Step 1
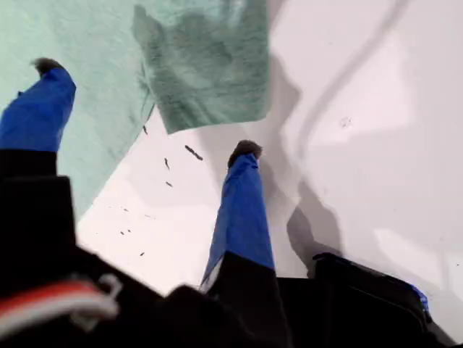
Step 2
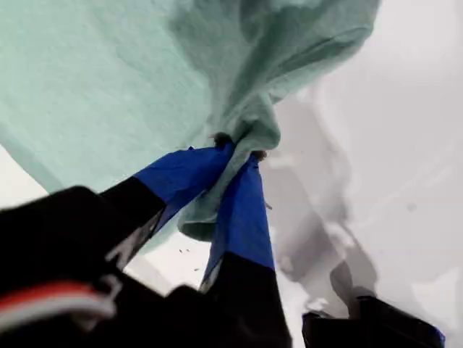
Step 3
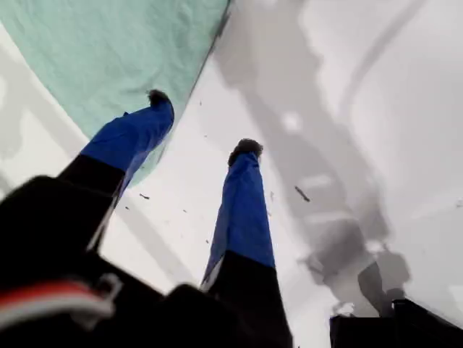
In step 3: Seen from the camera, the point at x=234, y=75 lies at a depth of 24 cm.
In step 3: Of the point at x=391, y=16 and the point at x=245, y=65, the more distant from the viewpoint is the point at x=245, y=65.
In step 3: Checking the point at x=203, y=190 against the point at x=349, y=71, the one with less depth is the point at x=349, y=71.
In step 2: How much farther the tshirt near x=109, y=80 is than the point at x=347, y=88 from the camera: 5 cm.
